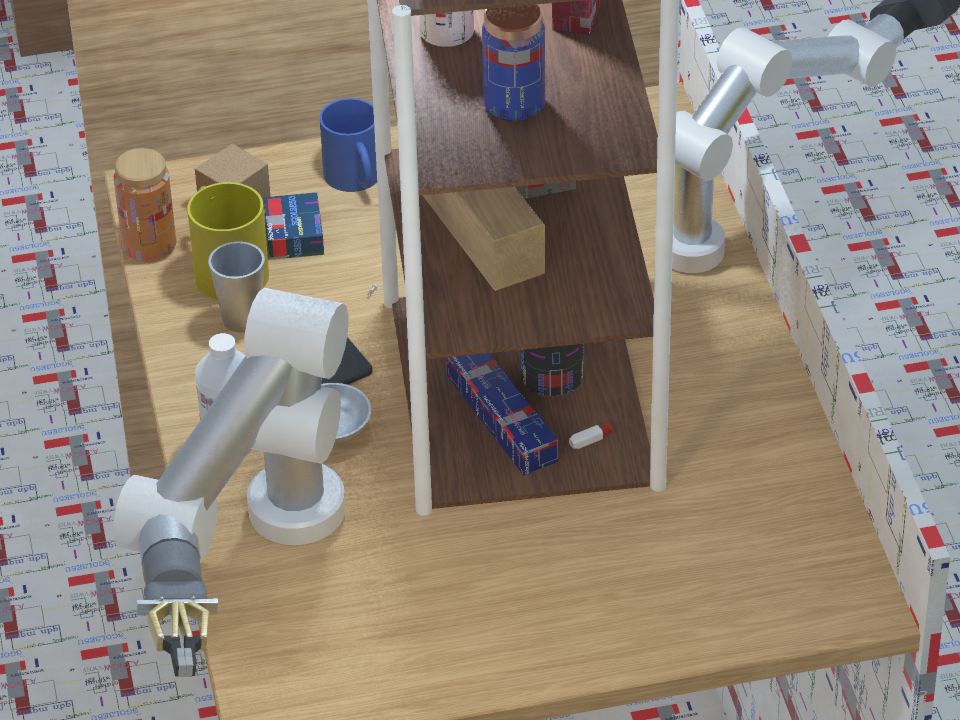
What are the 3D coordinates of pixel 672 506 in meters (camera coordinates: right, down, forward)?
(0.220, 0.167, 3.711)

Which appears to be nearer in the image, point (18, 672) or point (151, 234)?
point (151, 234)

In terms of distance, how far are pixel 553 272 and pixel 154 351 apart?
55.5cm

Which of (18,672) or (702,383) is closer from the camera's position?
(702,383)

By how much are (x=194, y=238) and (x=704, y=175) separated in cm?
62.2

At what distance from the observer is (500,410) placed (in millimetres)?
3769

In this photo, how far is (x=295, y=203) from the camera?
4.067 meters

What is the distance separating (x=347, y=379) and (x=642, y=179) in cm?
52.1

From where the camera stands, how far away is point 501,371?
3817 mm

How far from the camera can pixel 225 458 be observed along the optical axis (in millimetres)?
3577

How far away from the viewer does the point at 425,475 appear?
3665mm

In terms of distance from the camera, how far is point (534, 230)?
3592mm

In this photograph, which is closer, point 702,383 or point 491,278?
point 491,278

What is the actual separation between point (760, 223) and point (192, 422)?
73.9 centimetres

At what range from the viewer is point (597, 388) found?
3846mm

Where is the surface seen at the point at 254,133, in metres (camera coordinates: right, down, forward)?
(-0.302, -0.303, 4.352)

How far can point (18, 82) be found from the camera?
577.6 cm
